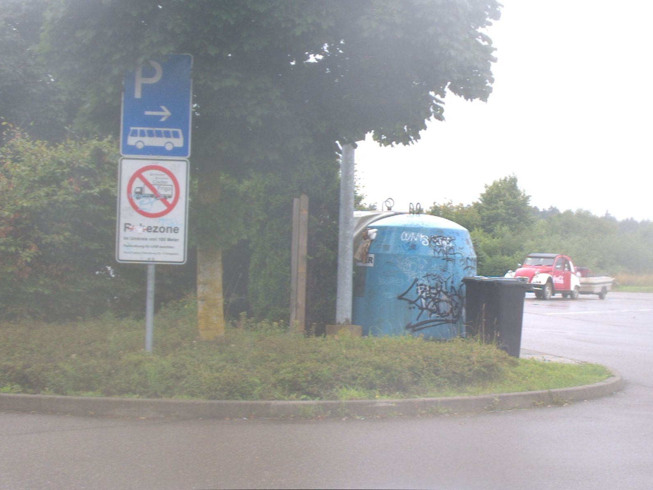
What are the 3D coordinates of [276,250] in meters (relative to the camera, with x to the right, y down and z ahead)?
(-0.60, 0.06, 16.83)

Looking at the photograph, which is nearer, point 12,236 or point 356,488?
point 356,488

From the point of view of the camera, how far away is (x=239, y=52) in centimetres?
1172

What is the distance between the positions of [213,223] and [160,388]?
5.65ft

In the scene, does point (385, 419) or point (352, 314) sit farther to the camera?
point (352, 314)

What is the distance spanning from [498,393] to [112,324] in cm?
518

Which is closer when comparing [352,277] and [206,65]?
[206,65]

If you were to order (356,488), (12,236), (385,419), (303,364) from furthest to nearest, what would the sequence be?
(12,236) → (303,364) → (385,419) → (356,488)

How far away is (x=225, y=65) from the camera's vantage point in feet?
39.2

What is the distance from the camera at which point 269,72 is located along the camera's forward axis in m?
11.9

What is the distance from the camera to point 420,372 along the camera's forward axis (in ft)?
39.9

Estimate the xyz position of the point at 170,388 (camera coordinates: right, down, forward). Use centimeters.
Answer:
(-126, 115, 1129)

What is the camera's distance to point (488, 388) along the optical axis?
40.9 ft

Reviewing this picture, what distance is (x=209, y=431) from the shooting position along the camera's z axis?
34.3 ft

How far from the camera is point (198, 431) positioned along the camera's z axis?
11600 millimetres

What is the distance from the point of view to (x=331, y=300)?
16942mm

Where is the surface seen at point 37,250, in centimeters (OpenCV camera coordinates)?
(-330, 6, 1593)

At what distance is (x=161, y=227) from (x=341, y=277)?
5.34 metres

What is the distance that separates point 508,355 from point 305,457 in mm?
4365

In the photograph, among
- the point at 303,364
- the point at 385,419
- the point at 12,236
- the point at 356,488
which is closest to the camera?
the point at 356,488

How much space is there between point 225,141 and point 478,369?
9.94ft

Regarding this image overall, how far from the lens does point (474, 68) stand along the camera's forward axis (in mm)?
11590

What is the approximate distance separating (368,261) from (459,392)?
15.6 ft
